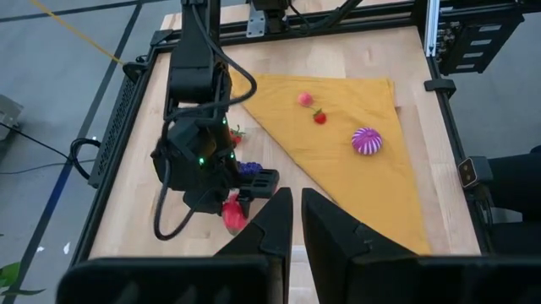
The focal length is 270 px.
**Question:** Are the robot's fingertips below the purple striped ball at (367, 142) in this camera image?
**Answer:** yes

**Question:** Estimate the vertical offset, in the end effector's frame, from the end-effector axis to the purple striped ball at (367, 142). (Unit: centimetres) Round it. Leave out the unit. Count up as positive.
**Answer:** -10

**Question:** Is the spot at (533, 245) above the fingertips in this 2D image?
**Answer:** no

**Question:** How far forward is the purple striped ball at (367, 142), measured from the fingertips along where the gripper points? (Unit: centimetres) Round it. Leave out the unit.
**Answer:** 40

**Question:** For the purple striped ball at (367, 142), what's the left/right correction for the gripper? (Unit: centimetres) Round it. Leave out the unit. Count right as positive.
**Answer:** +17

